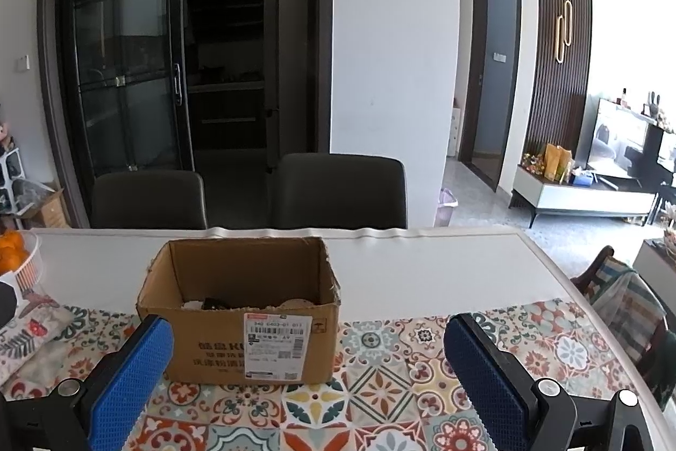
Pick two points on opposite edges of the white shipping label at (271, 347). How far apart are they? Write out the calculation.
Actual size ~ 7.7 cm
Opposite edges: (243, 345), (307, 350)
Apparent size = sqrt((307 - 243)**2 + (350 - 345)**2) = 64 px
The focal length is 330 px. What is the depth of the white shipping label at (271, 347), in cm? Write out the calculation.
Distance from the camera = focal length * actual size / apparent size = 330 * 7.7 / 64 = 39.7 cm
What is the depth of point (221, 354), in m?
0.380
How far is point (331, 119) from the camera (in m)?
1.496
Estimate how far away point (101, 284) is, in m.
0.599
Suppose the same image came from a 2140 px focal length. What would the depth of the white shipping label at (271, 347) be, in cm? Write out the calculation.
Distance from the camera = focal length * actual size / apparent size = 2140 * 7.7 / 64 = 257.5 cm
